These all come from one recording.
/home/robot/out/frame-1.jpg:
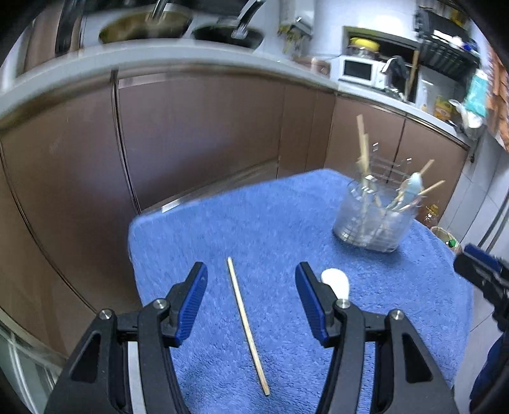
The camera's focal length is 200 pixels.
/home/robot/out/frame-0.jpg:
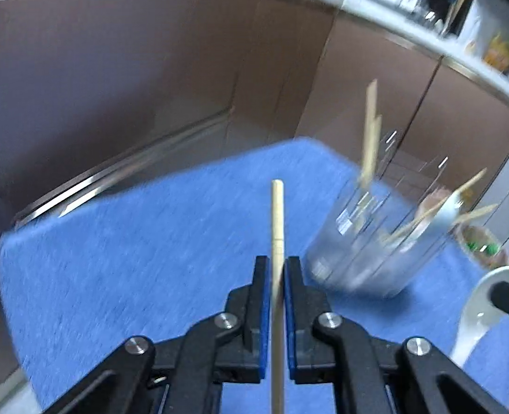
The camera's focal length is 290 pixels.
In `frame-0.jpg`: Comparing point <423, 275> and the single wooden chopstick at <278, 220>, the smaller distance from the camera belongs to the single wooden chopstick at <278, 220>.
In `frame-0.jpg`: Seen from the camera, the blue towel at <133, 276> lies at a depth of 27.6 centimeters.
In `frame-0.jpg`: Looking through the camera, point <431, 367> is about 5.8 centimeters away.
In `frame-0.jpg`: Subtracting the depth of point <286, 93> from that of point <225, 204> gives -56.7 centimeters.
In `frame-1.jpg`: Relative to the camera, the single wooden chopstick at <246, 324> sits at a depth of 19.8 centimeters.
